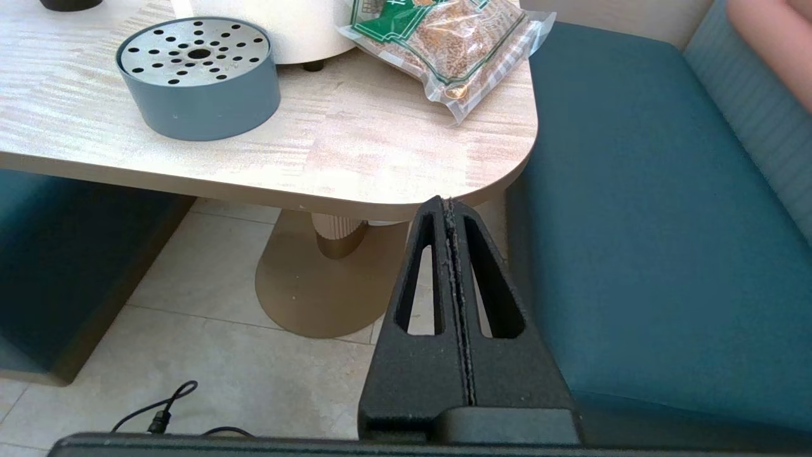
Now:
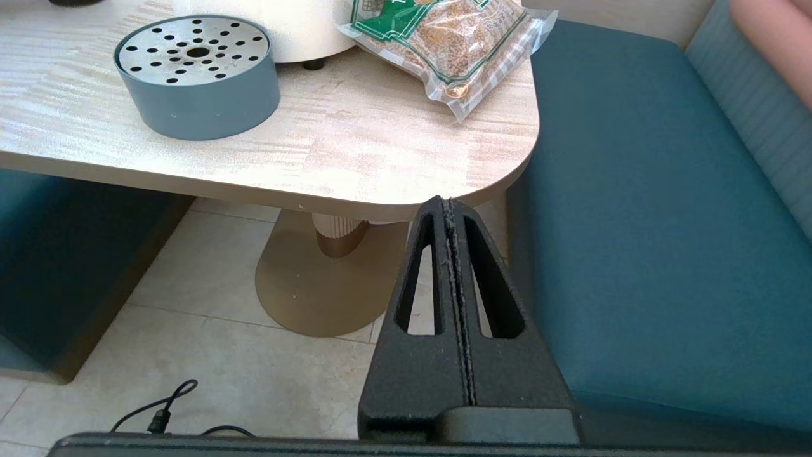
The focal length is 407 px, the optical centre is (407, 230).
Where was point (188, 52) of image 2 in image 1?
[189, 53]
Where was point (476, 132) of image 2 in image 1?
[475, 133]
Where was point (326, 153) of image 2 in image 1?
[326, 153]
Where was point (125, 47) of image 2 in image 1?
[127, 48]
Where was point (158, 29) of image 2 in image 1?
[160, 31]
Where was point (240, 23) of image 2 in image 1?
[240, 25]
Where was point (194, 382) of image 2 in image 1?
[194, 383]
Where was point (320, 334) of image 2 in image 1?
[320, 335]
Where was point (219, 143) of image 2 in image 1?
[220, 143]
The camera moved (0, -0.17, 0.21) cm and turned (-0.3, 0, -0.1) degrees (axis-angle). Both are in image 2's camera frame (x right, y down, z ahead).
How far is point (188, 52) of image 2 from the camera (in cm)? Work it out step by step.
Same point in image 1: (189, 53)
Lens distortion: small
Without the rotation = (189, 53) rotated by (0.3, 0, 0.1) degrees = (189, 50)
Shift in y = 50 - 52 = -2 px, too small to triangulate
Depth by eye: about 33.3 cm
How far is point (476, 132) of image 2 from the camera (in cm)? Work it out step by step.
Same point in image 1: (475, 133)
Lens distortion: small
Without the rotation = (475, 133) rotated by (0.3, 0, 0.1) degrees = (475, 131)
Shift in x = 475 - 476 = -1 px, too small to triangulate
Depth by eye: about 35.4 cm
